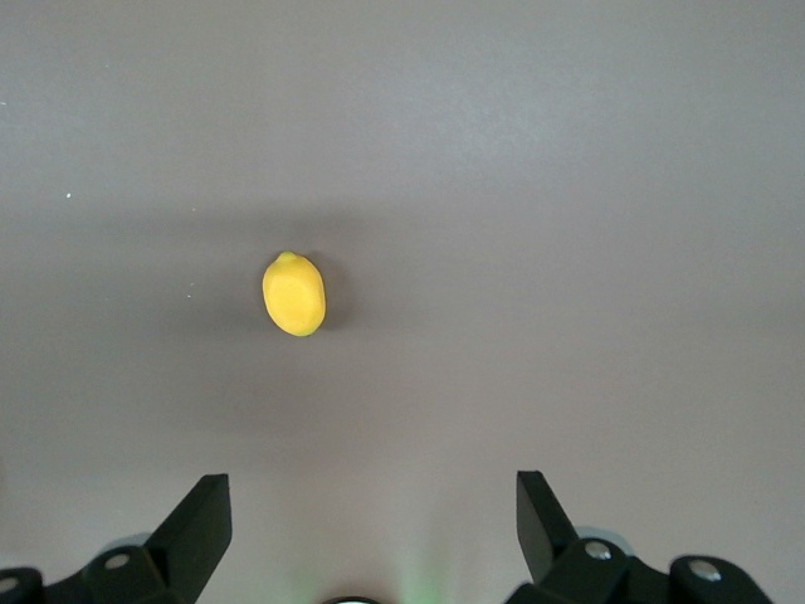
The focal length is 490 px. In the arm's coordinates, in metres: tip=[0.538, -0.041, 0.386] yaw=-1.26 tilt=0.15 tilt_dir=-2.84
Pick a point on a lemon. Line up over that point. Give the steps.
Lemon: pixel (292, 282)
Where the gripper would land: (392, 264)
Offset right in the picture ≈ -0.100 m
Offset up in the picture ≈ -0.007 m
Picture right, in the arm's axes = (cos(yaw), sin(yaw)) = (cos(-1.26), sin(-1.26)) = (0.306, -0.952)
Picture up, in the arm's axes = (-sin(yaw), cos(yaw)) = (0.952, 0.306)
Move = offset right × picture right + offset up × picture up = -0.100 × (0.306, -0.952) + (-0.007) × (0.952, 0.306) = (-0.037, 0.093) m
Goal = tip + move = (0.538, -0.041) + (-0.037, 0.093) = (0.501, 0.052) m
Length of the move = √((-0.037)² + 0.093²) = 0.100 m
Already lined up (within 0.02 m)? 0.100 ≥ 0.02, so no
